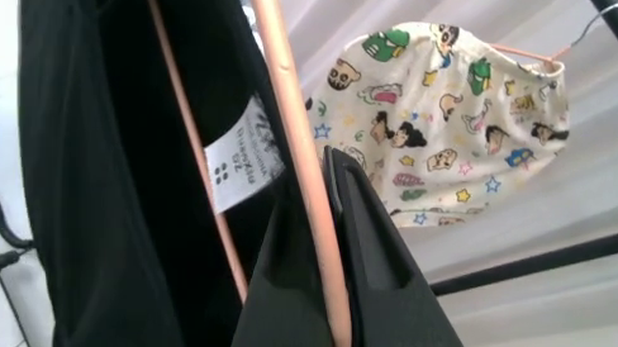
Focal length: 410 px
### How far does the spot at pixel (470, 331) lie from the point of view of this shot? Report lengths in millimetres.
Its depth is about 1377 millimetres.

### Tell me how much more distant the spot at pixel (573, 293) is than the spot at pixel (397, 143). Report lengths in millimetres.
543 millimetres more distance.

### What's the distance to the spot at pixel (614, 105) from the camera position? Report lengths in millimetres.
970 millimetres.

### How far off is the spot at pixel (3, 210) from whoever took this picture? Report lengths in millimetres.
That's 953 millimetres.

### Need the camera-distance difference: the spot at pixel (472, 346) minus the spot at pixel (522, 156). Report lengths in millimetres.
Around 707 millimetres deeper.

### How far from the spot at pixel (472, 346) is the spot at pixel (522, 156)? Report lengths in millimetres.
Around 947 millimetres.

